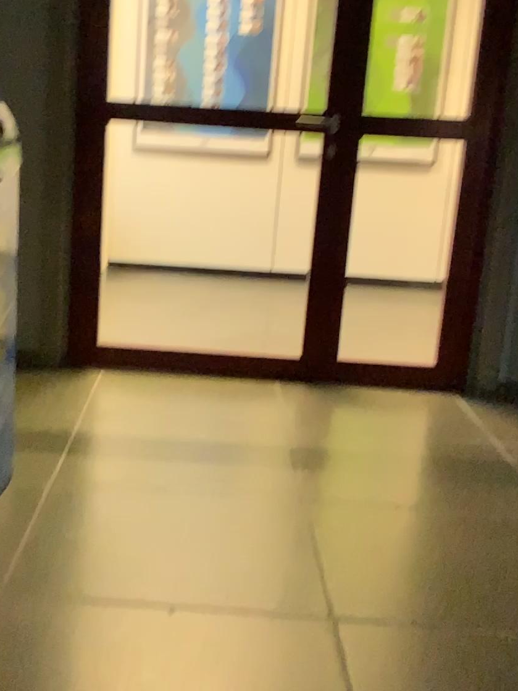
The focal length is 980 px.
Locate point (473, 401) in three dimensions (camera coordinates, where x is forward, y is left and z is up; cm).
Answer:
(406, -86, -23)

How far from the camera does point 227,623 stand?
2098 mm

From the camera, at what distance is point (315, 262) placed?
406 cm

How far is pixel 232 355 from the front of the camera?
421 centimetres

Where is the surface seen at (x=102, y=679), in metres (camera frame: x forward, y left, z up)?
(1.84, 0.30, -0.63)

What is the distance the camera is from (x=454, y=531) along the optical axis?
2.73 metres

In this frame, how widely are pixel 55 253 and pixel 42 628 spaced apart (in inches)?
89.1

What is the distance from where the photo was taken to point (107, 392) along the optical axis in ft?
12.5

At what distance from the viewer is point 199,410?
366 centimetres

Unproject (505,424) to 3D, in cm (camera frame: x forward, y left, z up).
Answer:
(383, -94, -30)

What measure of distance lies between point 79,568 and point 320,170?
7.19 ft

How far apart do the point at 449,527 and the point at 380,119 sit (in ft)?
6.19

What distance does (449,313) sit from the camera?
13.5 feet

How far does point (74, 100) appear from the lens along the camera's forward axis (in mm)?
3830

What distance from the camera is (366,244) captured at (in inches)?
193
